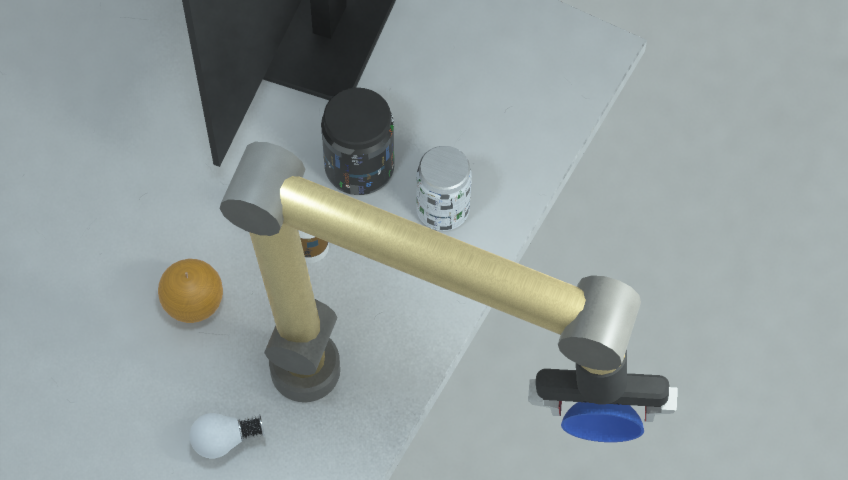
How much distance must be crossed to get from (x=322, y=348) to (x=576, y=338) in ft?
1.33

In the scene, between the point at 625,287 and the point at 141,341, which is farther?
the point at 141,341

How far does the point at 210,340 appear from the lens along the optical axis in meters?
2.01

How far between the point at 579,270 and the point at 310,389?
1.14m

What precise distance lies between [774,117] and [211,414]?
1.57 meters

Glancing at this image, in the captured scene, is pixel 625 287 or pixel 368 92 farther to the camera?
pixel 368 92

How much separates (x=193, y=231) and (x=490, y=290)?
594 mm

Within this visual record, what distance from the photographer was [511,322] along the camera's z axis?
2960mm

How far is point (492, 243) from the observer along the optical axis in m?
2.08

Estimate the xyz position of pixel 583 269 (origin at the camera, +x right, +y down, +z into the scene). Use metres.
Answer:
(0.277, 0.051, 3.009)

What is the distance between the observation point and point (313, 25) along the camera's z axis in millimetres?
2191

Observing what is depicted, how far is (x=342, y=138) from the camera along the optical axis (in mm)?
2005

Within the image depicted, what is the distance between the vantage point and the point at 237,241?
207.6cm

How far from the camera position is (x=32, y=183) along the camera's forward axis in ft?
6.92

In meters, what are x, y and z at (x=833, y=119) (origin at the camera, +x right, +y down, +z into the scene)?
(0.747, -0.220, 3.159)

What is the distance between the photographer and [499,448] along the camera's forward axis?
285.1 centimetres

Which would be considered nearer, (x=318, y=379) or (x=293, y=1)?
(x=318, y=379)
